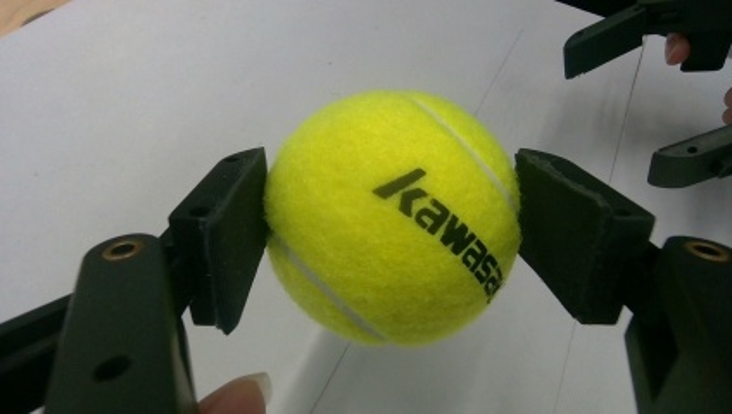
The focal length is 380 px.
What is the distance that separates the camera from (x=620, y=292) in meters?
0.075

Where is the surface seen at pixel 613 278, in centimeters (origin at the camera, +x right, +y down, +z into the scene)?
(4.9, 1.4, 7.3)

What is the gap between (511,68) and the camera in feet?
0.936

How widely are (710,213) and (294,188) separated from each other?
0.275m

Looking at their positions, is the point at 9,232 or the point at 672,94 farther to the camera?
the point at 672,94

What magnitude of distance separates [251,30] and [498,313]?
0.841 ft

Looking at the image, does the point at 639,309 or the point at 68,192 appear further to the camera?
the point at 68,192

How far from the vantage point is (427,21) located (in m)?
0.307

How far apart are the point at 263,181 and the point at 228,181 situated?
0.014 m

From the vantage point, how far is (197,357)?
6.30 inches

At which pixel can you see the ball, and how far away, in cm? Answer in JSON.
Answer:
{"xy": [392, 199], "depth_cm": 6.6}

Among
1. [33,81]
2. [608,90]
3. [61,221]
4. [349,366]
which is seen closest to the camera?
[349,366]

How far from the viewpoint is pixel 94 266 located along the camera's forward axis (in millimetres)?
65

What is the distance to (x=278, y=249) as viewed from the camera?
0.264 ft

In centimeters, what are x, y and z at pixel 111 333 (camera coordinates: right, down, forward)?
(-3.6, 1.8, 5.2)

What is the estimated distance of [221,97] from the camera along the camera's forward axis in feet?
0.788

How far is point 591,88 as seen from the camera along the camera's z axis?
0.282 meters

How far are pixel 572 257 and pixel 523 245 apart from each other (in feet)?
0.051
